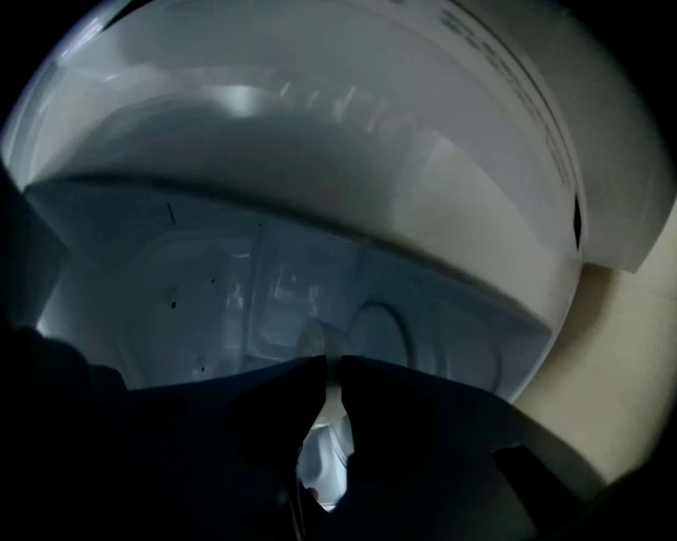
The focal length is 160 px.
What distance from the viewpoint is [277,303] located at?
28.2 cm

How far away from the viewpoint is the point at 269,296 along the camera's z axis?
274mm

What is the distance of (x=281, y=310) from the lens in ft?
0.942
